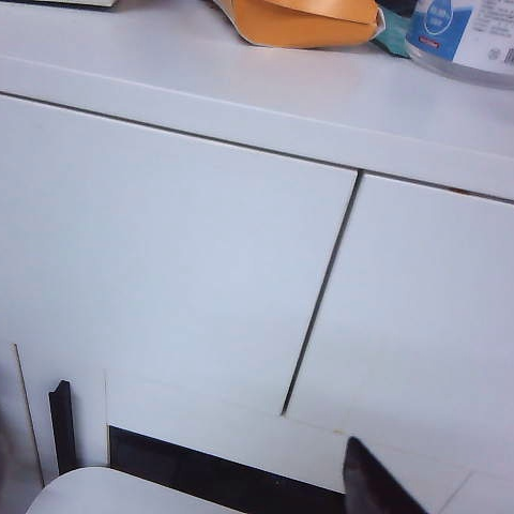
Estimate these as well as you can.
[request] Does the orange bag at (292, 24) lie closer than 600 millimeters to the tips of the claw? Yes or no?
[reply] yes
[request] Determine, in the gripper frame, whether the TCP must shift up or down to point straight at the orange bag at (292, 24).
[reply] up
